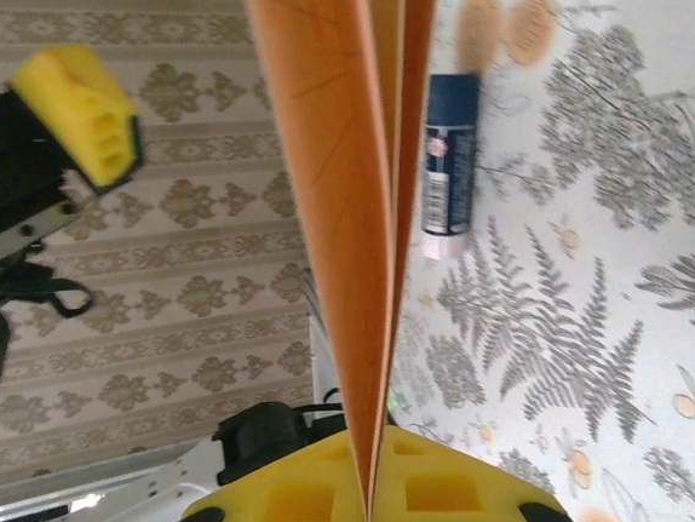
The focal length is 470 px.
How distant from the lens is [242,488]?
68mm

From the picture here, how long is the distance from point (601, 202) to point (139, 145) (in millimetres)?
197

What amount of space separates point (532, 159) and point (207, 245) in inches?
21.43

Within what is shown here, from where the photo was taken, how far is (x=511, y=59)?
212 millimetres

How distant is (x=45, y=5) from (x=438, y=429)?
58.7 cm

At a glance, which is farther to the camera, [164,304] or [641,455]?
[164,304]

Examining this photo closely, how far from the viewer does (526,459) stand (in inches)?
9.58

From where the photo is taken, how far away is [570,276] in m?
0.195

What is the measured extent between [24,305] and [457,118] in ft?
2.078

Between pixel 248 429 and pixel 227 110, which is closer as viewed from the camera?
pixel 248 429

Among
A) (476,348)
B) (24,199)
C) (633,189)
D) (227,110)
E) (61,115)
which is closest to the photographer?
(633,189)

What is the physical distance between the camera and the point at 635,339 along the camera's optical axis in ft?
0.550

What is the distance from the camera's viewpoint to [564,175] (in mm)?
191

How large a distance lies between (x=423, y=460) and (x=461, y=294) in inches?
8.63

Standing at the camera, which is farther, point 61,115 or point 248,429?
point 248,429

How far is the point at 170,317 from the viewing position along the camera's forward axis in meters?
0.699

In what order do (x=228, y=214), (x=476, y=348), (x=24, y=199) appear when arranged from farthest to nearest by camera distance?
1. (x=228, y=214)
2. (x=476, y=348)
3. (x=24, y=199)

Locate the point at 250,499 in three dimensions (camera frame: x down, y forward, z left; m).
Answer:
(0.033, 0.065, 0.014)

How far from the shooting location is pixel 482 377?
0.275 meters

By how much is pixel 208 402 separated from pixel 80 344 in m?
0.214

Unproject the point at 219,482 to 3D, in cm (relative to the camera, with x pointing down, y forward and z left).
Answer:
(18.7, 39.7, 10.8)

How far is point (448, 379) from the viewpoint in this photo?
31.8 centimetres

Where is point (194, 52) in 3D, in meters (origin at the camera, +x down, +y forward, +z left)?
(-0.252, 0.581, 0.185)
